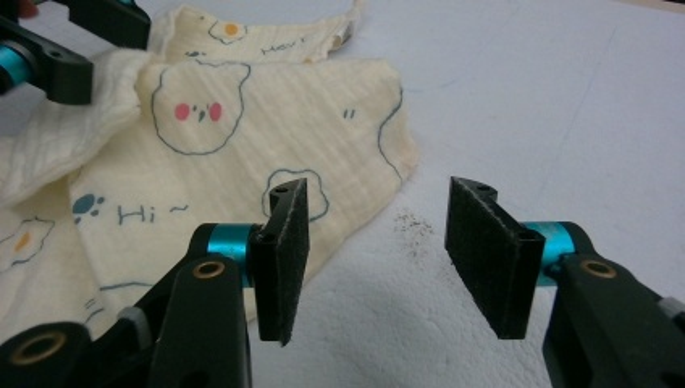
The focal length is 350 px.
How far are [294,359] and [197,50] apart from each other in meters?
0.23

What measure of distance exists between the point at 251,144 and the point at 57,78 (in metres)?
0.08

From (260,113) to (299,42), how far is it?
0.462 feet

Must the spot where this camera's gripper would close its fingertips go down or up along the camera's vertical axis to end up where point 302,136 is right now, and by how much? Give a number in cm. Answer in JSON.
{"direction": "up", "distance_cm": 2.9}

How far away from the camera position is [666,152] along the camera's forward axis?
17.9cm

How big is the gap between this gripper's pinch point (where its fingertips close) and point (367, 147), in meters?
0.04

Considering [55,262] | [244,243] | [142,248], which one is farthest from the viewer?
[55,262]

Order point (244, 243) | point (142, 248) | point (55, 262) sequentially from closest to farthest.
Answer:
1. point (244, 243)
2. point (142, 248)
3. point (55, 262)

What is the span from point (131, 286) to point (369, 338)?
8.3cm

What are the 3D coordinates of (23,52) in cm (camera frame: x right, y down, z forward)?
(-12.1, -5.4, 13.3)

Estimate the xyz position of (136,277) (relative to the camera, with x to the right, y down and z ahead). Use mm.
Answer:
(-69, 28, 117)

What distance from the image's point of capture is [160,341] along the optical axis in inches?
1.98

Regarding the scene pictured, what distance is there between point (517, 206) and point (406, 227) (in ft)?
0.18

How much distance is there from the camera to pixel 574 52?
0.790 ft

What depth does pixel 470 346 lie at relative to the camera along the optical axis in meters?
0.12

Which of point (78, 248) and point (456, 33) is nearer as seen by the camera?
point (78, 248)

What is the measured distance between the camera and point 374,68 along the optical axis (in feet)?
0.51

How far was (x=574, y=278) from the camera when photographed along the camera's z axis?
0.06 metres

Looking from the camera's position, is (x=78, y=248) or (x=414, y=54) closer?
(x=78, y=248)

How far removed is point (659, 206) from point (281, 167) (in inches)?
6.69

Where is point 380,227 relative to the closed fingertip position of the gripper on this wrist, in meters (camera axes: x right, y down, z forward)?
(0.009, 0.009, 0.047)

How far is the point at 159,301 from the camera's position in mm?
65

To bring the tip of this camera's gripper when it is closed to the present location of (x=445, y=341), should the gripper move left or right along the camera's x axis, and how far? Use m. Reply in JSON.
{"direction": "right", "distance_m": 0.028}

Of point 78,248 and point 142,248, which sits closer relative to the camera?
point 142,248

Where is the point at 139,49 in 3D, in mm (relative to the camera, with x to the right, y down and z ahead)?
(-109, -78, 188)

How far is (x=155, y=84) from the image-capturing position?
16.8cm

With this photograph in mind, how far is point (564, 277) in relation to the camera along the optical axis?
0.07 metres
